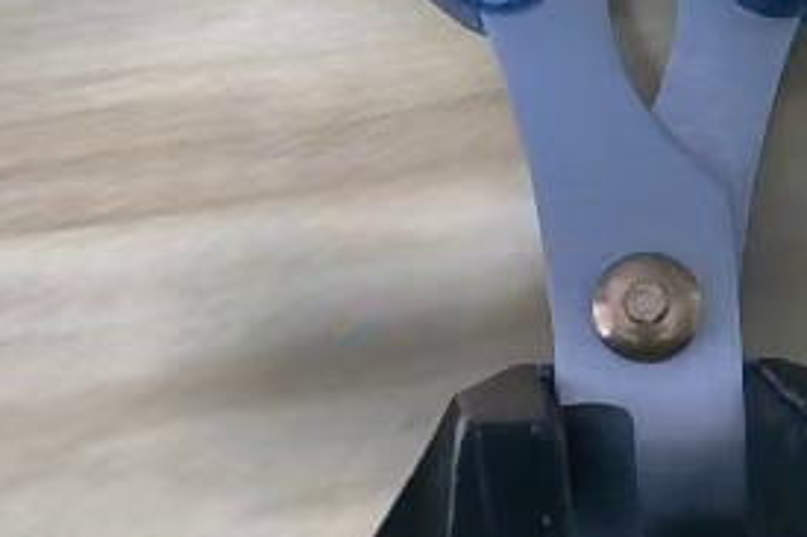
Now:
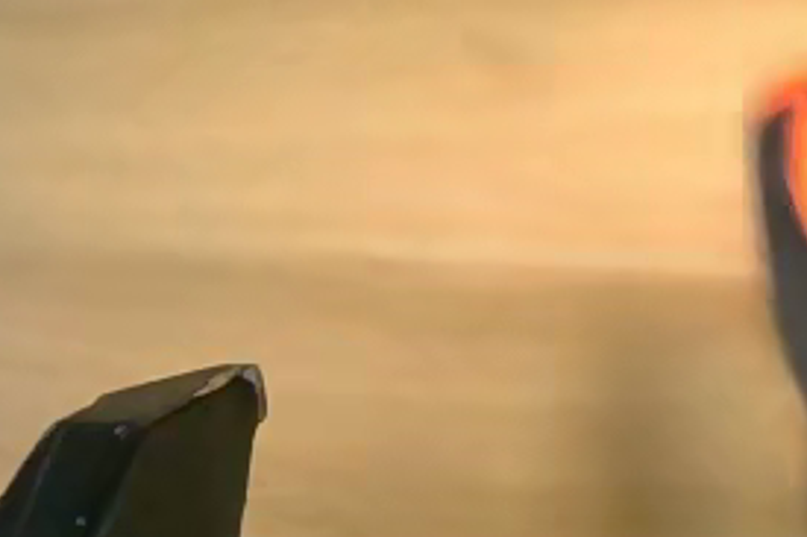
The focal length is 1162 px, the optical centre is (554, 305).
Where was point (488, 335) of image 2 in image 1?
out of view
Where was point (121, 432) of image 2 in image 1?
on the gripper
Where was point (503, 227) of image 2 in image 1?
out of view
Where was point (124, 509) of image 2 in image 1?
on the gripper
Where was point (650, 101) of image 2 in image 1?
out of view
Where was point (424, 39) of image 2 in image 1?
out of view
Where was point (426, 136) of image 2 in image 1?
out of view
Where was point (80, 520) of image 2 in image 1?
on the gripper
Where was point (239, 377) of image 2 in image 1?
on the gripper
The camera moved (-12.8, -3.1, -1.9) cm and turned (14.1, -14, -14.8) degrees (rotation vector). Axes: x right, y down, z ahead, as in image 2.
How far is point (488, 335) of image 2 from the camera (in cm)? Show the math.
In image 1: out of view, so can't triangulate
Depth by eye ≈ 19.9 cm
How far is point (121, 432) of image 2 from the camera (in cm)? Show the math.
In image 1: it moves with the camera, so can't triangulate
Depth by eye ≈ 7.7 cm
